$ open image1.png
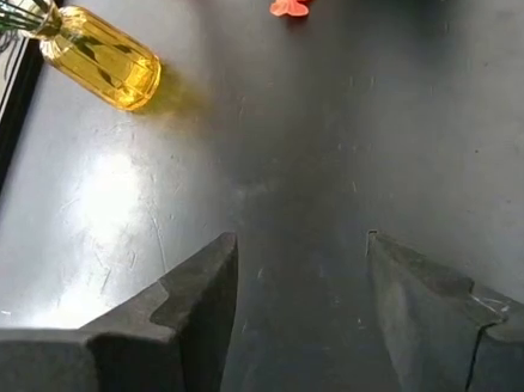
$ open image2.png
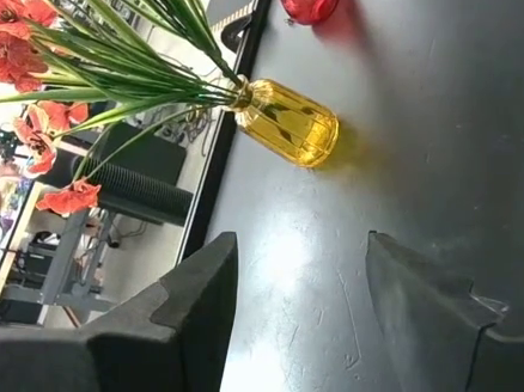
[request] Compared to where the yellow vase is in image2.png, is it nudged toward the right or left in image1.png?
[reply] left
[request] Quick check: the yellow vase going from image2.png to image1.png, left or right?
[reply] left
